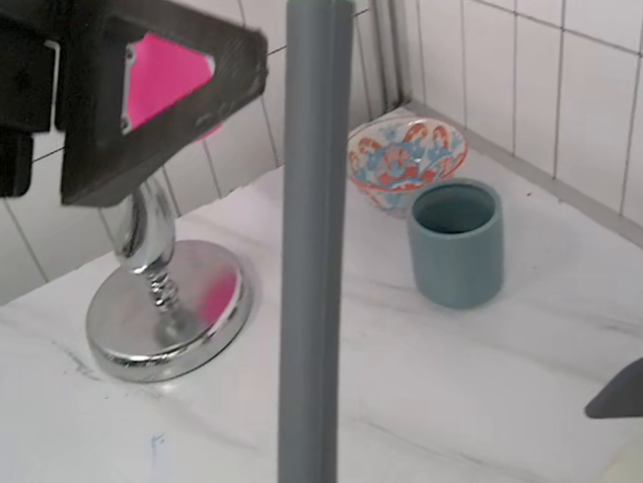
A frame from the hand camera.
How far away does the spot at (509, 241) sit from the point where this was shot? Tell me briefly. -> Maybe 59.6 centimeters.
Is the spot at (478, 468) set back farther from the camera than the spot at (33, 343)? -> no
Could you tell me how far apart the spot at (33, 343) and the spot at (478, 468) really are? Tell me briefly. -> Just about 40.6 centimeters.
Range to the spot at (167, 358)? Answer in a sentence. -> The camera is 54.1 centimeters from the spot at (167, 358).
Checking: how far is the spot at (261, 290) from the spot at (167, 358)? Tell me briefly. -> About 10.6 centimeters.
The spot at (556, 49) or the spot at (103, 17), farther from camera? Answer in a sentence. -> It's the spot at (556, 49).
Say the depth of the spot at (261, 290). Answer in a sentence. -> It's about 60.4 centimeters away.
